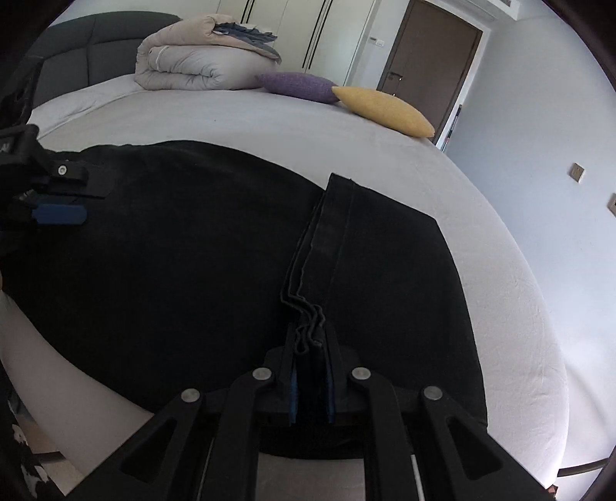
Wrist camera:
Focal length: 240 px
Prompt: For this image, determine the depth of the jeans at [173, 238]. Report lengths in millimetres. Format: JSON
Response: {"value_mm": 151}

Prompt: Is the camera more than 2000 millimeters away from the purple pillow at [296, 86]? Format: JSON
Response: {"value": false}

Prompt: Which has the lower depth value, the yellow pillow at [384, 110] or point [459, 157]? Format: JSON
Response: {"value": "yellow pillow at [384, 110]"}

Prompt: What's the depth of point [496, 313] in this frame (millimetres)? Format: JSON
Response: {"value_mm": 183}

